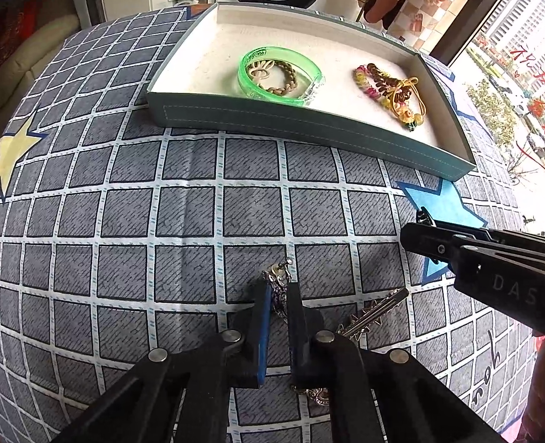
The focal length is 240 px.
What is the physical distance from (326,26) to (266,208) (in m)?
0.270

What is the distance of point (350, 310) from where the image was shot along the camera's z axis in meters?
0.136

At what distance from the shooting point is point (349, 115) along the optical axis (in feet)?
0.620

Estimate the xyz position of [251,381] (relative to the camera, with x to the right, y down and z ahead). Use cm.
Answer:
(-0.7, 4.9, 6.1)

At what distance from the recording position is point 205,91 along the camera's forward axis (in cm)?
17.7

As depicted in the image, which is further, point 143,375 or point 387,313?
point 387,313

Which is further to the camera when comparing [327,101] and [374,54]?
[374,54]

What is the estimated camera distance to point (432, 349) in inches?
5.23

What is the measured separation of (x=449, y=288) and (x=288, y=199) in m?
0.154

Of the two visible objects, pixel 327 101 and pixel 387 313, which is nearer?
pixel 387 313

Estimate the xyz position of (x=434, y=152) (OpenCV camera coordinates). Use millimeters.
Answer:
(133, -58, 158)

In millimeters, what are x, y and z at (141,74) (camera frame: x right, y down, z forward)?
(-133, -149, 180)

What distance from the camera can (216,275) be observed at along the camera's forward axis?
0.429ft

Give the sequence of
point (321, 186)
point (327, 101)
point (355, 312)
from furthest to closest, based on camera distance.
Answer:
1. point (327, 101)
2. point (321, 186)
3. point (355, 312)

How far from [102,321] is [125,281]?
0.032m

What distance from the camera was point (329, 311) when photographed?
0.134 metres

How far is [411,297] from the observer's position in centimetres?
14.5

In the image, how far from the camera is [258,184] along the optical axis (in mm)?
156

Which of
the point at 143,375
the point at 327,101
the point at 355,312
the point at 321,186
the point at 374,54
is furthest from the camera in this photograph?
the point at 374,54

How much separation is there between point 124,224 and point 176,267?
0.046 metres

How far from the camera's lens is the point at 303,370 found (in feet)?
0.202

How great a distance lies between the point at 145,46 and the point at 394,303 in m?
0.358

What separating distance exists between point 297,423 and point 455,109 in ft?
1.408
